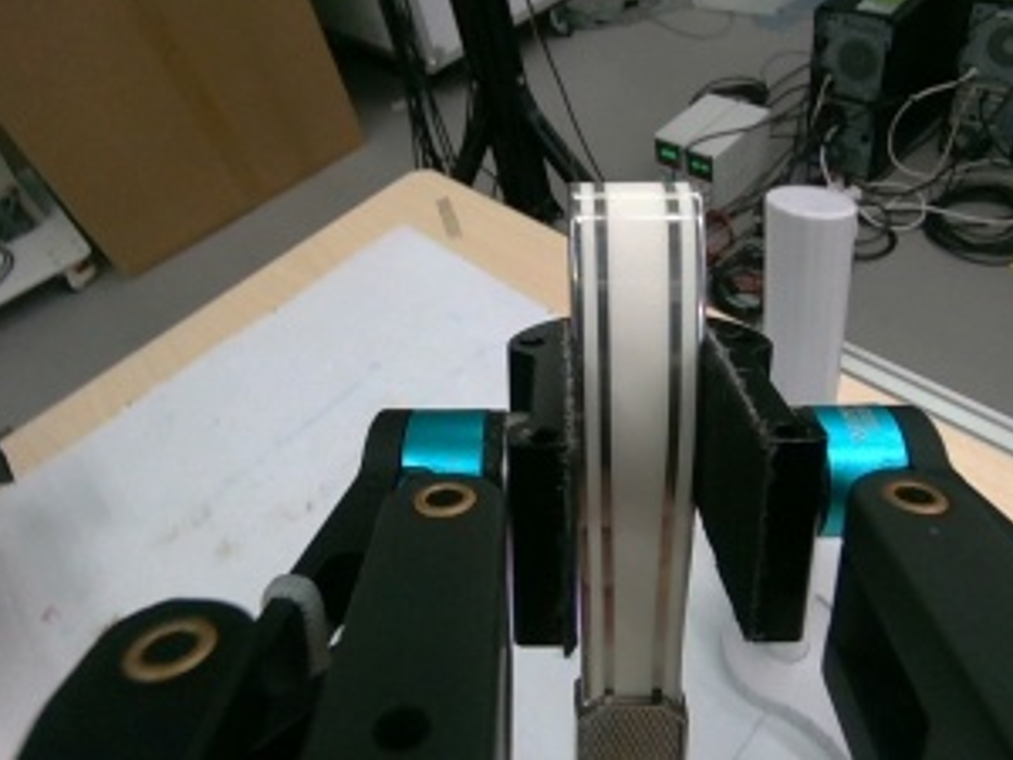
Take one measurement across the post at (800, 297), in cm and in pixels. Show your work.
Physical span ≈ 2.1 cm
Edge pixels: (764, 297), (849, 297)
Apparent span = 849 - 764 = 85 px
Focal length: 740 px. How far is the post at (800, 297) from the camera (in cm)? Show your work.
Distance = focal length × physical span / apparent span = 740 × 2.1 / 85 = 18.3 cm
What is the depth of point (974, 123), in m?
1.487
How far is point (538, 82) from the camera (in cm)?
216.4
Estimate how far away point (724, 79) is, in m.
1.981
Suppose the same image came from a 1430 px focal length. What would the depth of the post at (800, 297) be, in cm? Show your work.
Distance = focal length × physical span / apparent span = 1430 × 2.1 / 85 = 35.3 cm
